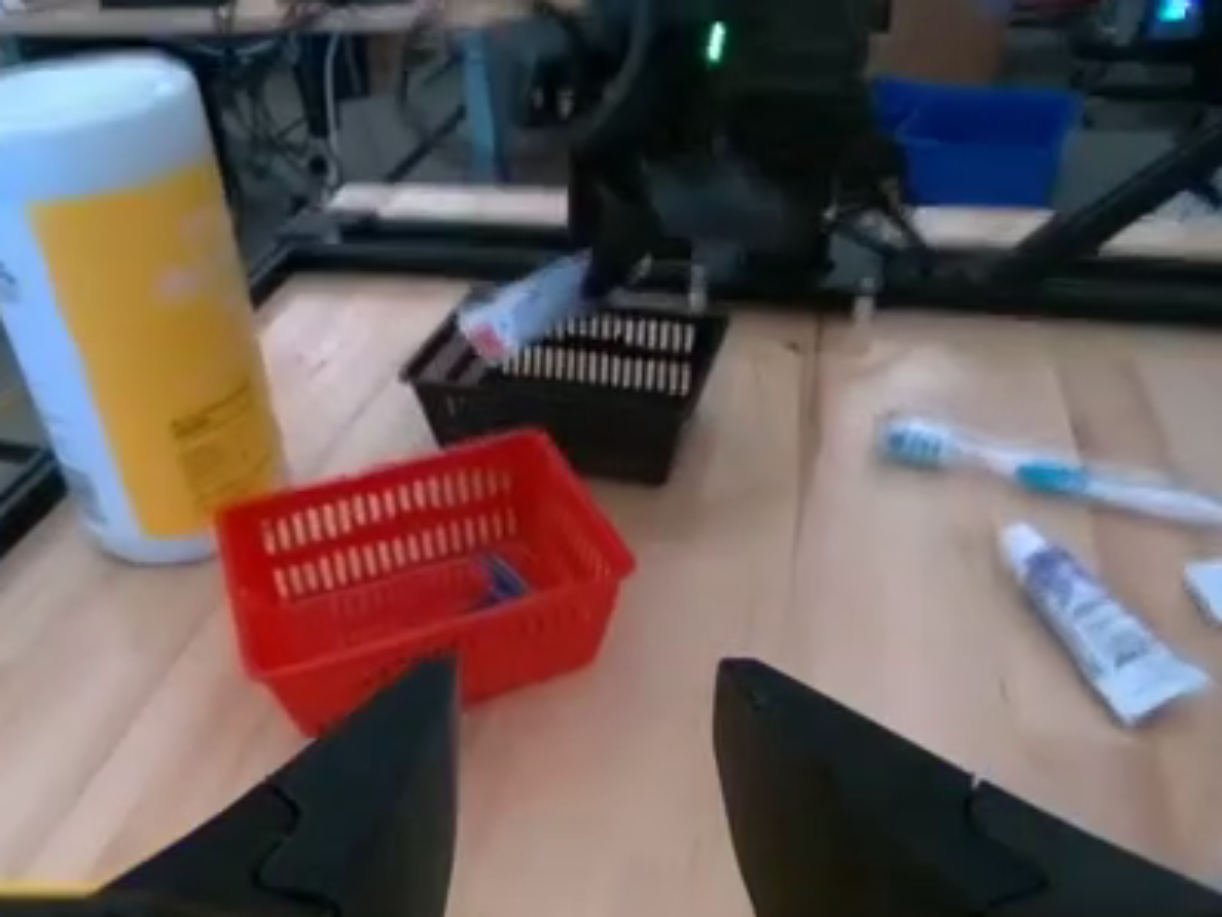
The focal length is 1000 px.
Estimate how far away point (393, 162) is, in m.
3.35
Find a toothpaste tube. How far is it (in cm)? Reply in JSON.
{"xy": [1143, 677], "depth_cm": 38.1}
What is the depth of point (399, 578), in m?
0.47
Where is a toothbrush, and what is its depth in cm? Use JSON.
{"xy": [930, 446], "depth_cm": 51.7}
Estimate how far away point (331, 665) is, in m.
0.36
